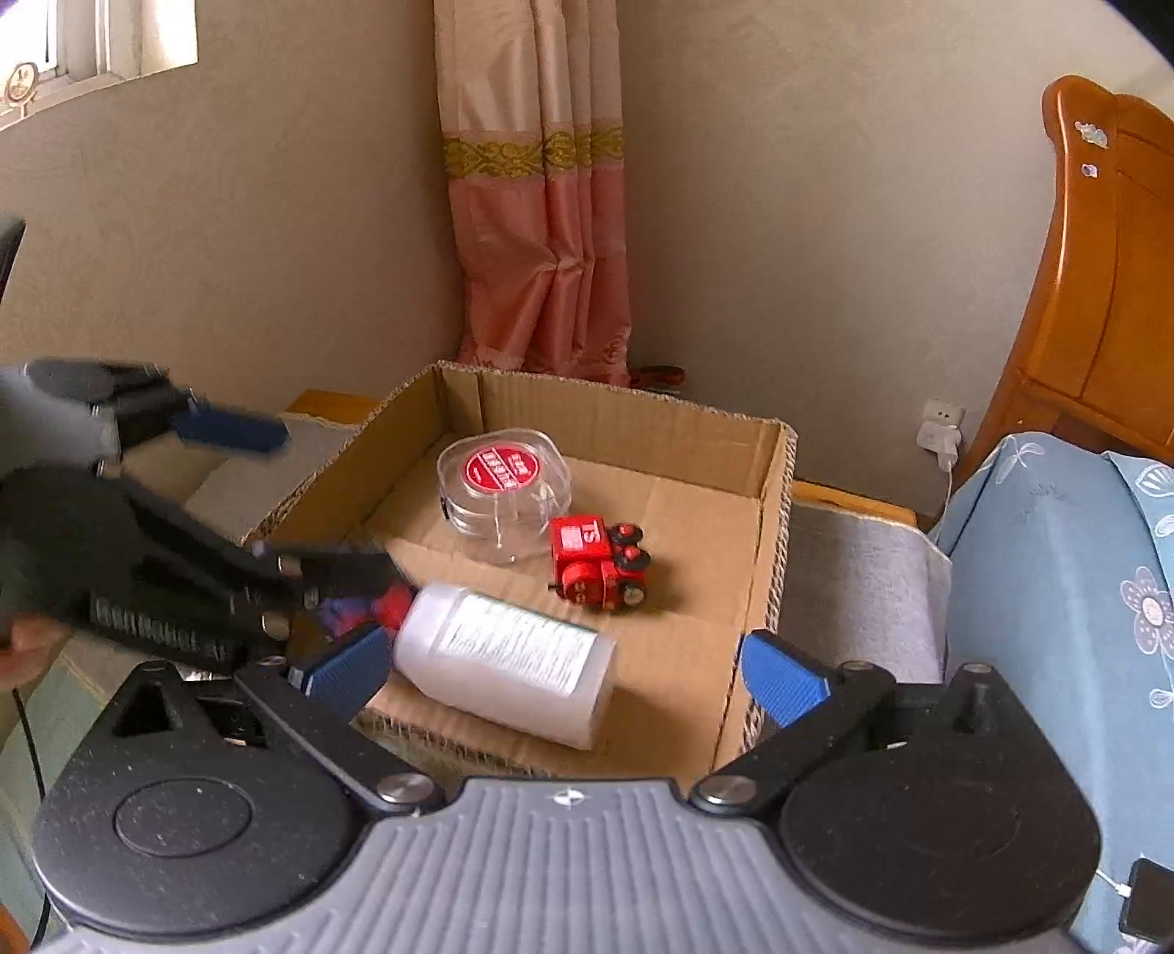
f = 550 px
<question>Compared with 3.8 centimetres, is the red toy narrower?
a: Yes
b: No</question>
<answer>b</answer>
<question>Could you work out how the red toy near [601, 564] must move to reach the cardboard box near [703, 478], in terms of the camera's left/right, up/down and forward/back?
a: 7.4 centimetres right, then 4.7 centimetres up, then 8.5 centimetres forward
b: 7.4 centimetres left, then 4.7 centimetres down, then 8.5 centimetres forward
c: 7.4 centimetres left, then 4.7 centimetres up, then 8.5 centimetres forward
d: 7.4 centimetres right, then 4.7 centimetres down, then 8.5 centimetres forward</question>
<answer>a</answer>
